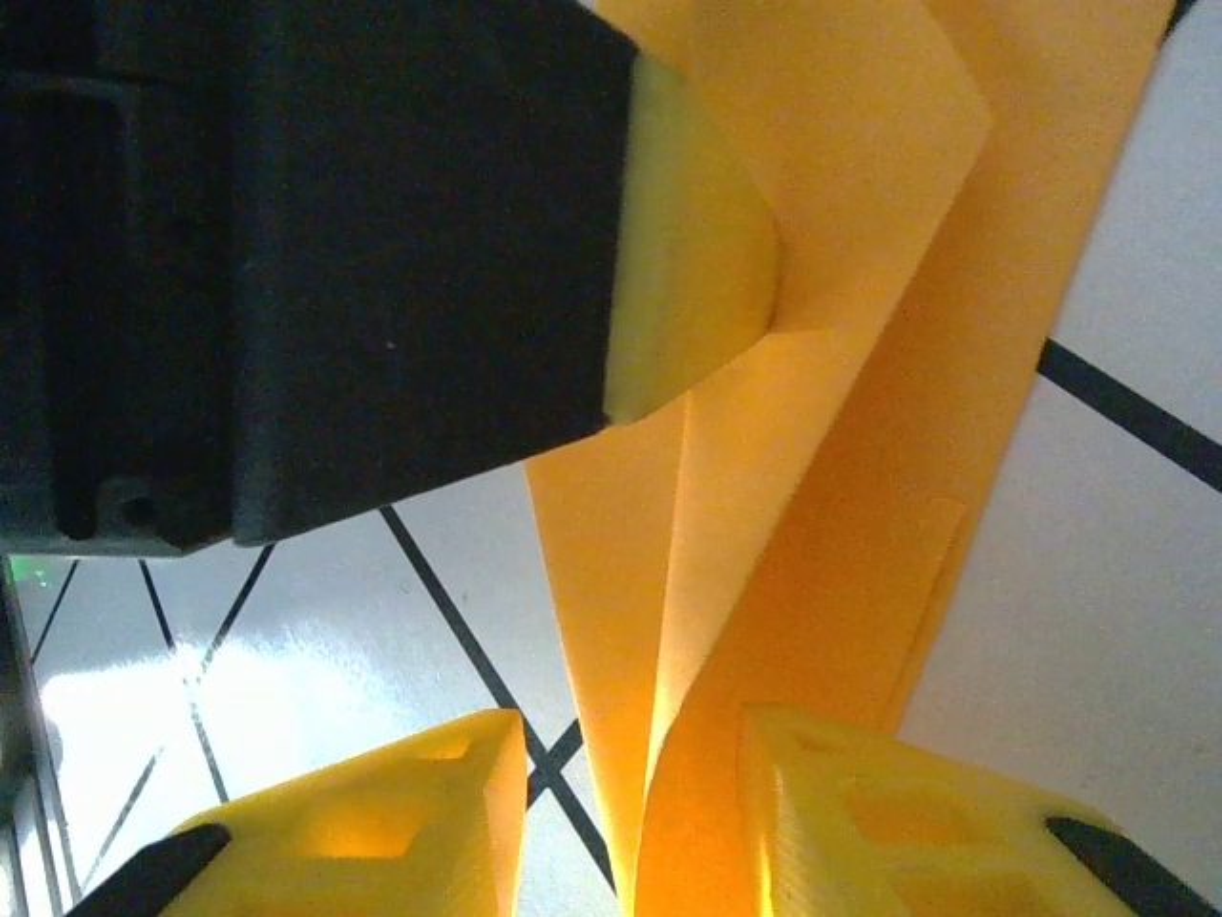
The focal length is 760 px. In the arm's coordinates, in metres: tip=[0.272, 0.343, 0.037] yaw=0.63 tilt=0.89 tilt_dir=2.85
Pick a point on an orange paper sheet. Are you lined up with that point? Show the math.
Orange paper sheet: at (757, 543)
Where the gripper would land if lowered vertically: (716, 724)
Offset right in the image ≈ 0.009 m
Offset up in the image ≈ 0.026 m
Image right, in the arm's axes = (cos(yaw), sin(yaw)) = (cos(0.63), sin(0.63)) = (0.808, 0.589)
Image up, in the arm's axes = (-sin(yaw), cos(yaw)) = (-0.589, 0.808)
Move = offset right × image right + offset up × image up = 0.009 × (0.808, 0.589) + 0.026 × (-0.589, 0.808) = (-0.008, 0.026) m
Target = tip + move = (0.272, 0.343) + (-0.008, 0.026) = (0.264, 0.369) m
Length of the move = √((-0.008)² + 0.026²) = 0.027 m
Lined up (within 0.02 m)? 0.027 ≥ 0.02, so no
